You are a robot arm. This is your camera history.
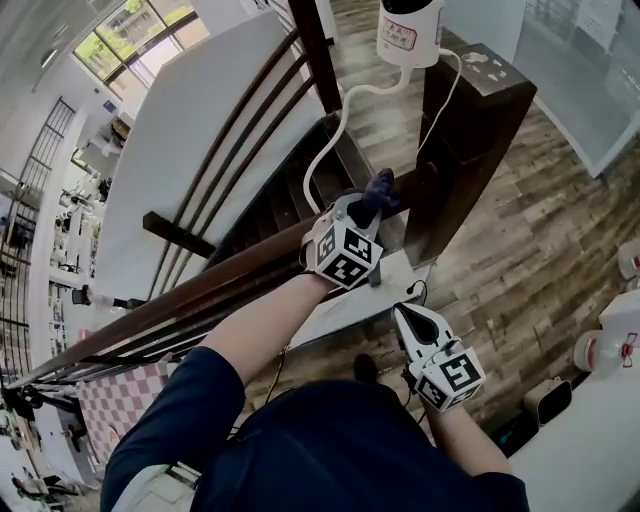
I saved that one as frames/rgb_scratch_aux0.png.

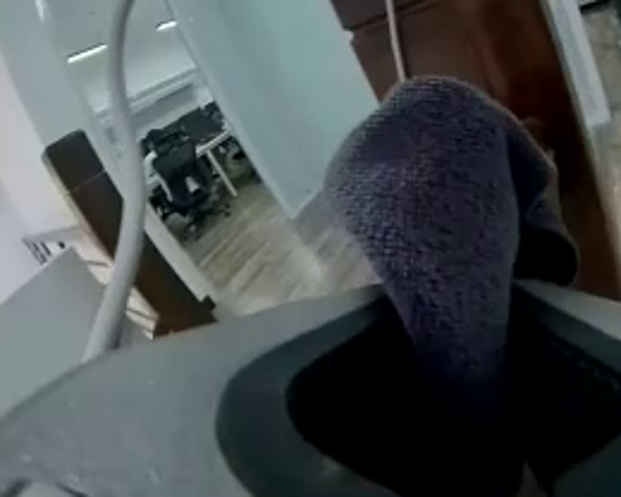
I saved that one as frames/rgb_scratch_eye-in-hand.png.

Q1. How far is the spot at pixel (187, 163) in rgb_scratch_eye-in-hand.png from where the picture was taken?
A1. Around 444 cm

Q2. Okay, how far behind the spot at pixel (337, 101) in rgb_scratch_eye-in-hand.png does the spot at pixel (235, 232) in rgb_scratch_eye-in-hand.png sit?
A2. Around 126 cm

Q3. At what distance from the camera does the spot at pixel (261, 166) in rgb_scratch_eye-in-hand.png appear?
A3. Around 313 cm

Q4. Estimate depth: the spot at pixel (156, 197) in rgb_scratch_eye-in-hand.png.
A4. Around 470 cm

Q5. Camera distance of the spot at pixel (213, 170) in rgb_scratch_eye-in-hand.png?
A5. Around 512 cm

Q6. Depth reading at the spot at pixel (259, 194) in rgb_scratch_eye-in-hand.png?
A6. Around 447 cm

